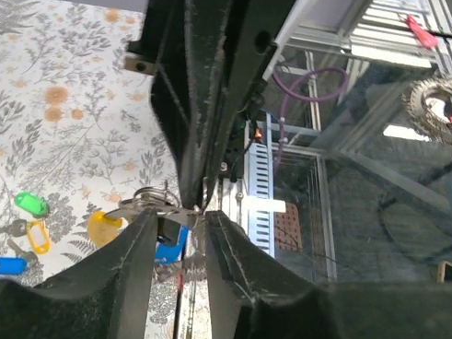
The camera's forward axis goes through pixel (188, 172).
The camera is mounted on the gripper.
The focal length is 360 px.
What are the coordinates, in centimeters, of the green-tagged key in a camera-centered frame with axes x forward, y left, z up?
51.2, 23.1, -4.3
